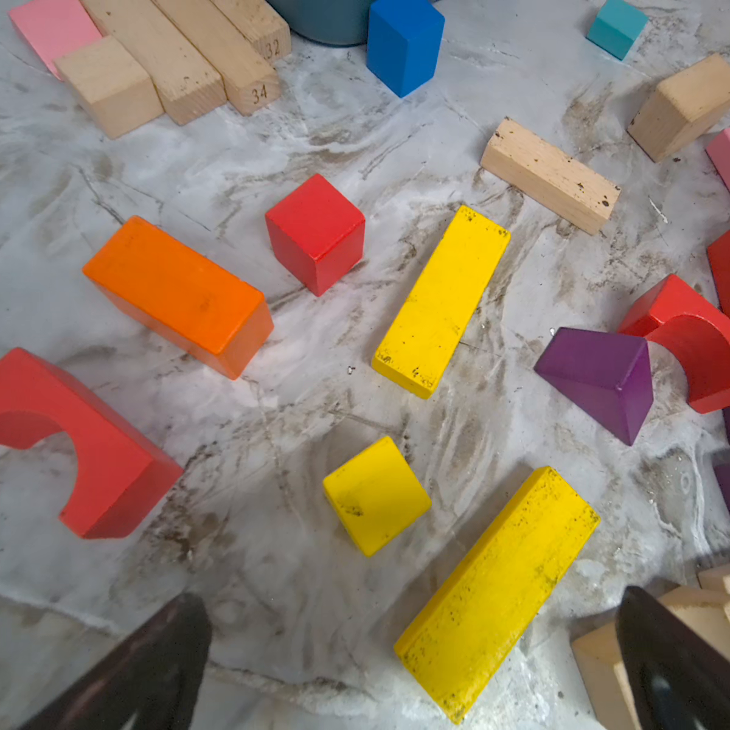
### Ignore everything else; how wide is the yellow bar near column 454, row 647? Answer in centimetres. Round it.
Probably around 3 centimeters.

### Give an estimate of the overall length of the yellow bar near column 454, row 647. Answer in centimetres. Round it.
I make the yellow bar near column 454, row 647 about 9 centimeters.

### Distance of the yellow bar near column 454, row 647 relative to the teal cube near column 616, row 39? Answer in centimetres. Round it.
~34 centimeters

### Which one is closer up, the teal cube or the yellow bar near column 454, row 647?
I'd say the yellow bar.

